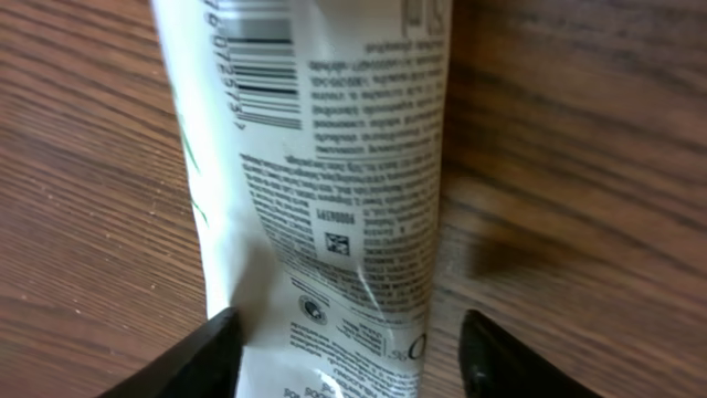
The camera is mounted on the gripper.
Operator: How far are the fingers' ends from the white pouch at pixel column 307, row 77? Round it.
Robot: 0.07 metres
